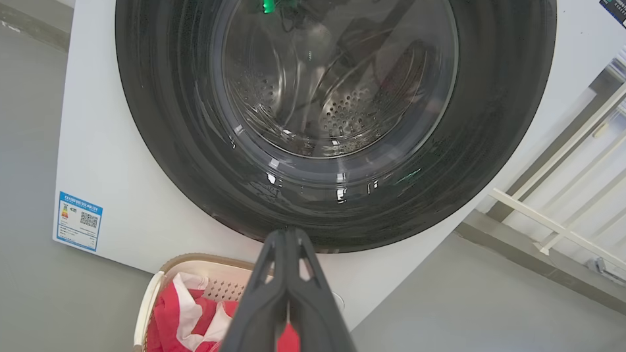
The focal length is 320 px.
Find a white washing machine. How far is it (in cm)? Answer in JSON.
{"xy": [313, 90], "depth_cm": 40.7}
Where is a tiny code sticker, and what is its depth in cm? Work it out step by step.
Pixel: (78, 213)
Opposite edges: (57, 218), (99, 225)
Size in the image = sqrt((99 - 57)^2 + (225 - 218)^2) = 43 px
Actual size ≈ 6.7 cm
Distance from the camera = focal length * actual size / size in the image = 320 * 6.7 / 43 = 49.9 cm
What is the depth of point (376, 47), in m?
0.370
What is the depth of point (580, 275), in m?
1.324
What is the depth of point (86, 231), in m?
0.497
